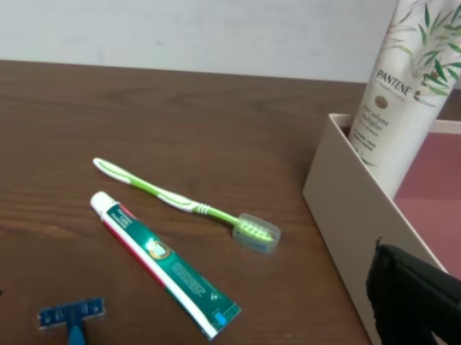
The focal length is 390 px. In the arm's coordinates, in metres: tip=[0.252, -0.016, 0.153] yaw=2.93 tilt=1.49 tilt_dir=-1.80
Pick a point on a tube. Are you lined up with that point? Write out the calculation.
Tube: at (445, 12)
Where the gripper would land, going straight down: below the picture
Error right in the picture ~ 0.169 m
Error up in the picture ~ 0.181 m
Picture right, in the arm's axes = (cos(yaw), sin(yaw)) = (cos(2.93), sin(2.93)) = (-0.978, 0.210)
Picture up, in the arm's axes = (-sin(yaw), cos(yaw)) = (-0.210, -0.978)
Move = error right * picture right + error up * picture up = 0.169 * (-0.978, 0.210) + 0.181 * (-0.210, -0.978) = (-0.203, -0.142) m
Target = tip + move = (0.252, -0.016) + (-0.203, -0.142) = (0.049, -0.158) m
Length of the move = sqrt((-0.203)**2 + (-0.142)**2) = 0.248 m
Lined up (within 0.02 m)? 0.248 >= 0.02, so no
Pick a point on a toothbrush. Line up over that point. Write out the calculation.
Toothbrush: at (256, 232)
Where the gripper would land, going straight down: below the picture
Error right in the picture ~ 0.087 m
Error up in the picture ~ 0.164 m
Picture right, in the arm's axes = (cos(yaw), sin(yaw)) = (cos(2.93), sin(2.93)) = (-0.978, 0.210)
Picture up, in the arm's axes = (-sin(yaw), cos(yaw)) = (-0.210, -0.978)
Move = error right * picture right + error up * picture up = 0.087 * (-0.978, 0.210) + 0.164 * (-0.210, -0.978) = (-0.120, -0.142) m
Target = tip + move = (0.252, -0.016) + (-0.120, -0.142) = (0.132, -0.158) m
Length of the move = sqrt((-0.120)**2 + (-0.142)**2) = 0.186 m
Lined up before the move (within 0.02 m)? 0.186 >= 0.02, so no
